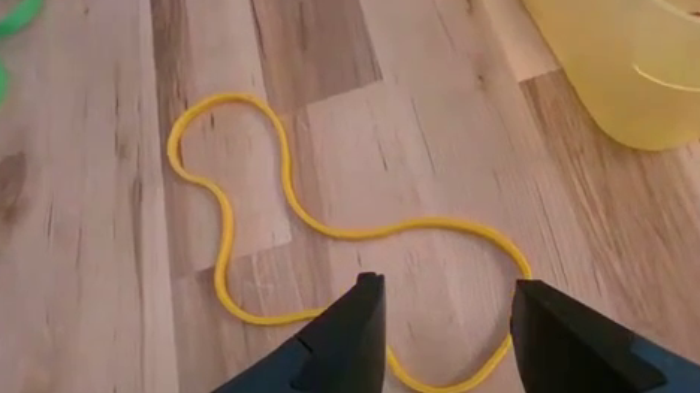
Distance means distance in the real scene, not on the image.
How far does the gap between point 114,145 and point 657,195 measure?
0.634 ft

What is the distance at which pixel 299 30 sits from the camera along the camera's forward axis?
19.7 cm

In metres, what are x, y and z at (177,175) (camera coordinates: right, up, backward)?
(-0.062, 0.007, -0.186)

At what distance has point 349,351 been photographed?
6.9cm

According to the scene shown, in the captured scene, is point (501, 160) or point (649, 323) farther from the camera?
point (501, 160)

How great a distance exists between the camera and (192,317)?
0.162 meters

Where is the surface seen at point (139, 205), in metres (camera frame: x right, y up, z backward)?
(-0.075, -0.003, -0.185)

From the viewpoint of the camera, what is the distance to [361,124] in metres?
0.173

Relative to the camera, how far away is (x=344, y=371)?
0.065 metres

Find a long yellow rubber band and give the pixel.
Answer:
(338, 235)

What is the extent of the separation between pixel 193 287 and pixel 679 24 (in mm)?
153

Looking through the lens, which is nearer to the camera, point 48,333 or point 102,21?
point 48,333

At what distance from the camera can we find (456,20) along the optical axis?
179 mm

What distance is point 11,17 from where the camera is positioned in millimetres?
239

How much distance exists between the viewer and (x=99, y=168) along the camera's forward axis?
196 mm

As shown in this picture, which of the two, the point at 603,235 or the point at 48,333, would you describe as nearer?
the point at 603,235

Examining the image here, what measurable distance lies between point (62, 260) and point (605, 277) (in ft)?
0.599

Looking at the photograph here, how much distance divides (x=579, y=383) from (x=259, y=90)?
0.156 metres
